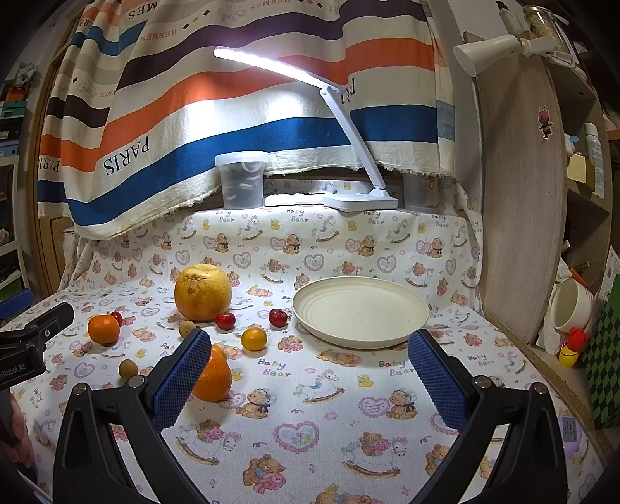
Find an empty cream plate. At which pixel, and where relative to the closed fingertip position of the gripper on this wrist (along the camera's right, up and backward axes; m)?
(360, 312), offset (0.073, -0.038, -0.206)

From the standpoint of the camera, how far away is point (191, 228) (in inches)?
16.15

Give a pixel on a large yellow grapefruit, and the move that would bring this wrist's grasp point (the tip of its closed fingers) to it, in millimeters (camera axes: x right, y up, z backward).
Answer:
[202,292], offset (-142, -4, -161)

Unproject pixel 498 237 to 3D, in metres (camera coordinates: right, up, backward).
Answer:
(0.332, 0.042, -0.320)

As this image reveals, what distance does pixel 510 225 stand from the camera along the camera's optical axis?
28.7 cm

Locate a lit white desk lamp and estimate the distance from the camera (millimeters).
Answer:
[359,200], 379 millimeters

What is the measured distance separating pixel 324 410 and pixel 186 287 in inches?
9.02

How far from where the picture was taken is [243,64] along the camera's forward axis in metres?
0.360

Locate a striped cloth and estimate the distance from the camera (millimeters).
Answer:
(217, 128), 395 millimeters

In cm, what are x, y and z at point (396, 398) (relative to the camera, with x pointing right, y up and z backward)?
(8.1, -12.7, -18.4)

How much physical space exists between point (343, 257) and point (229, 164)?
0.868ft

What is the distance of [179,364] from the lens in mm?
74

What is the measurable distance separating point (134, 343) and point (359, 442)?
290 mm

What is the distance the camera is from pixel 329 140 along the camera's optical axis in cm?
45.6

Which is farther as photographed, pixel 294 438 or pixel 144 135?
pixel 144 135

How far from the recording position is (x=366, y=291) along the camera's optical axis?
395mm

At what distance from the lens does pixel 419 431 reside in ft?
0.470

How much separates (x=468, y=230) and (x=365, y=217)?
216mm

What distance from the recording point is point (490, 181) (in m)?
0.331

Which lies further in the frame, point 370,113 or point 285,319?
point 370,113

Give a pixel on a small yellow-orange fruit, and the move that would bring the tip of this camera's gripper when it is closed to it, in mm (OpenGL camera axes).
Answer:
(254, 338), offset (-63, -50, -122)

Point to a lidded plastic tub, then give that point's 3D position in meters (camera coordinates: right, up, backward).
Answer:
(242, 180), at (-0.121, 0.145, -0.400)

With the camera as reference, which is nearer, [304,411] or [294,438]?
[294,438]
